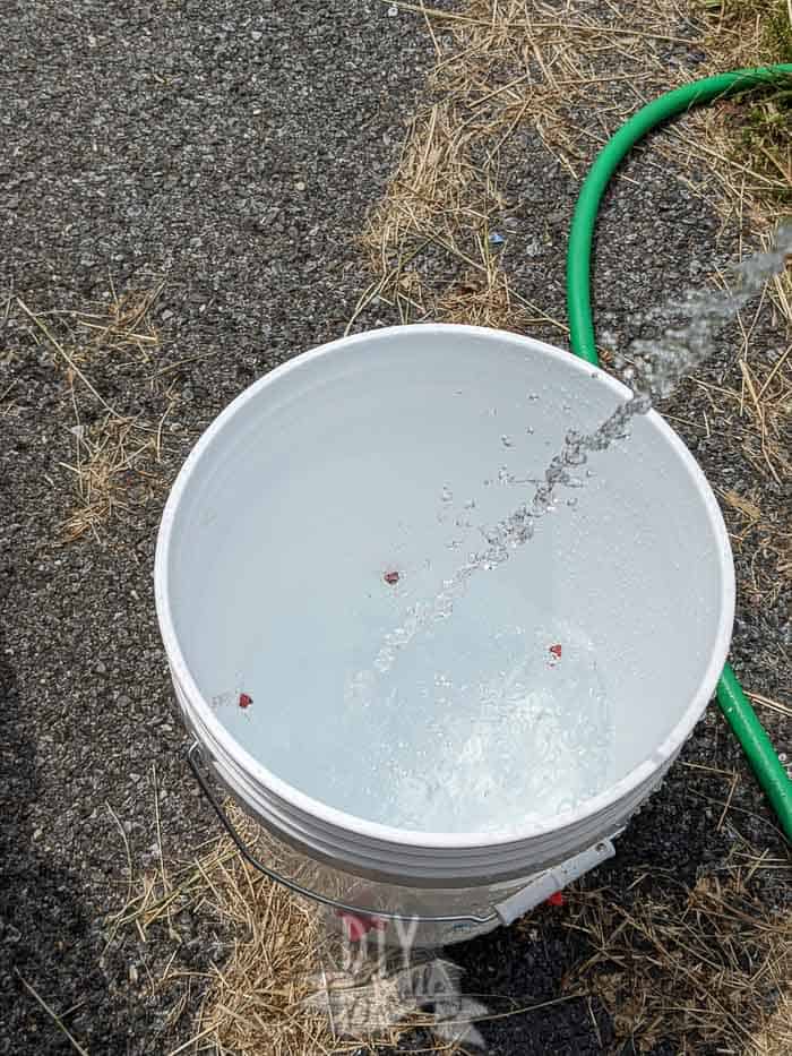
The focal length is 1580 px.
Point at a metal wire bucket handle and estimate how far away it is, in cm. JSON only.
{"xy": [299, 887], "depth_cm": 88.1}
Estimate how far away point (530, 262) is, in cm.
131.4
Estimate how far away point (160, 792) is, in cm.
108.9
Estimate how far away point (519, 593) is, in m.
1.04
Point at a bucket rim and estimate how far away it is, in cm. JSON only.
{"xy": [416, 834], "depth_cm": 73.4}
